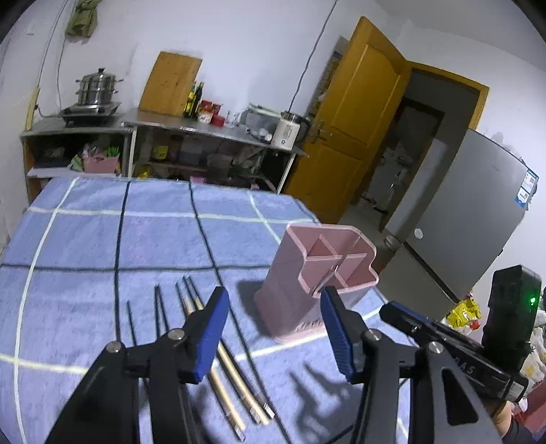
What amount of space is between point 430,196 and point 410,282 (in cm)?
192.3

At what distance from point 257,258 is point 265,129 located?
1267 millimetres

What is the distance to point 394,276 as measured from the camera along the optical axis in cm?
112.3

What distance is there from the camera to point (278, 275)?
0.286 meters

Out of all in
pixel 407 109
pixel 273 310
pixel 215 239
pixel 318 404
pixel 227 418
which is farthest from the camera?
pixel 407 109

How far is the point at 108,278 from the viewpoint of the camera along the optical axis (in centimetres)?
24.9

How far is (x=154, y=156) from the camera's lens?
4.250 feet

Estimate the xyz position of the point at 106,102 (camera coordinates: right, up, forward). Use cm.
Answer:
(-92.4, 68.2, 84.2)

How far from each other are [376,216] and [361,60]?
2740 millimetres

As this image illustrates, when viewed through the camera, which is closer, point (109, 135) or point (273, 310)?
point (273, 310)

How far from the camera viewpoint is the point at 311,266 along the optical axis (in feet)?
0.888

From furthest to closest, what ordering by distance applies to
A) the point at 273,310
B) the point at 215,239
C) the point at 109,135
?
1. the point at 109,135
2. the point at 215,239
3. the point at 273,310

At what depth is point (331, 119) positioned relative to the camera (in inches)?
57.91

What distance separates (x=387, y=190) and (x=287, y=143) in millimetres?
3069

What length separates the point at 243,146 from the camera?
1.590 m

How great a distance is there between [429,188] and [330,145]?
1731 mm

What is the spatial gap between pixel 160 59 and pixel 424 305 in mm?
2169

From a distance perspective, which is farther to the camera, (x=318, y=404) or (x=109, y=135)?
(x=109, y=135)

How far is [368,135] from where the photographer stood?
171.3cm

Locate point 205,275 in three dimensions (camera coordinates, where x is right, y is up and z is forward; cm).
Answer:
(-10.6, -8.4, 33.3)

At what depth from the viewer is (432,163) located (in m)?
2.270

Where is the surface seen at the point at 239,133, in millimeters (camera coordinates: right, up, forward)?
(-214, 570, 1336)

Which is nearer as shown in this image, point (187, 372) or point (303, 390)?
point (187, 372)
